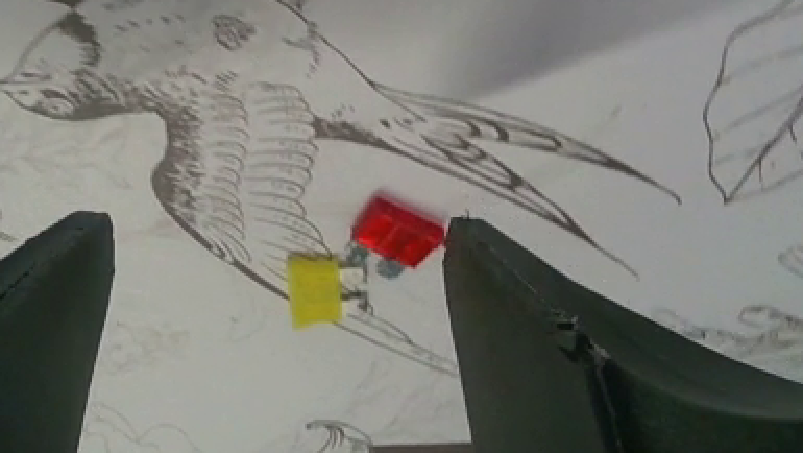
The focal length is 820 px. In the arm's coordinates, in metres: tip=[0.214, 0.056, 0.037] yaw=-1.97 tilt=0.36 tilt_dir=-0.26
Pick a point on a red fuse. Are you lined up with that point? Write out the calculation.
Red fuse: at (393, 230)
Going straight down, the gripper lands at: (272, 142)
Offset right in the picture ≈ 0.026 m
Offset up in the picture ≈ -0.021 m
Picture right, in the arm's axes = (cos(yaw), sin(yaw)) = (cos(-1.97), sin(-1.97)) = (-0.389, -0.921)
Picture up, in the arm's axes = (-sin(yaw), cos(yaw)) = (0.921, -0.389)
Move = offset right * picture right + offset up * picture up = 0.026 * (-0.389, -0.921) + (-0.021) * (0.921, -0.389) = (-0.029, -0.016) m
Goal = tip + move = (0.214, 0.056) + (-0.029, -0.016) = (0.185, 0.040) m
Distance to move = sqrt((-0.029)^2 + (-0.016)^2) = 0.033 m
Lined up (within 0.02 m)? 0.033 >= 0.02, so no
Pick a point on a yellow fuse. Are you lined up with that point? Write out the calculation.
Yellow fuse: at (313, 276)
Going straight down, the gripper lands at: (272, 142)
Offset right in the picture ≈ 0.009 m
Offset up in the picture ≈ -0.036 m
Picture right, in the arm's axes = (cos(yaw), sin(yaw)) = (cos(-1.97), sin(-1.97)) = (-0.389, -0.921)
Picture up, in the arm's axes = (-sin(yaw), cos(yaw)) = (0.921, -0.389)
Move = offset right * picture right + offset up * picture up = 0.009 * (-0.389, -0.921) + (-0.036) * (0.921, -0.389) = (-0.037, 0.006) m
Goal = tip + move = (0.214, 0.056) + (-0.037, 0.006) = (0.177, 0.062) m
Distance to move = sqrt((-0.037)^2 + 0.006^2) = 0.037 m
Lined up (within 0.02 m)? 0.037 >= 0.02, so no
